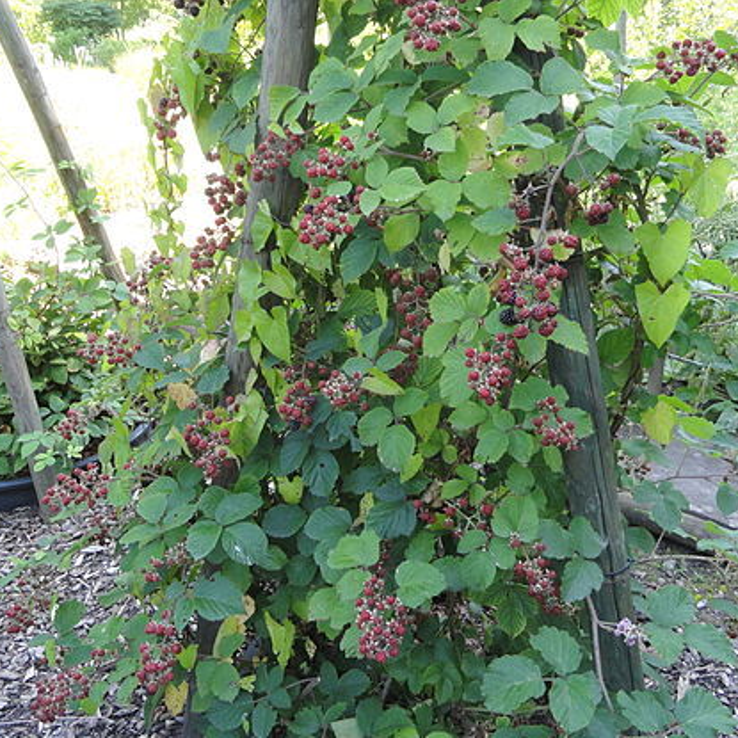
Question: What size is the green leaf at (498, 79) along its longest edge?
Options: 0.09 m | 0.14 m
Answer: 0.09 m

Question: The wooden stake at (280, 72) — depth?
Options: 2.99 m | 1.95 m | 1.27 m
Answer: 1.95 m

